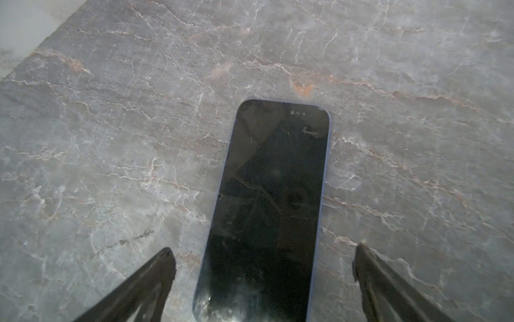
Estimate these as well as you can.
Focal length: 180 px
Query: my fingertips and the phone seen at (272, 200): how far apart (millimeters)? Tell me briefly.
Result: 37 millimetres away.
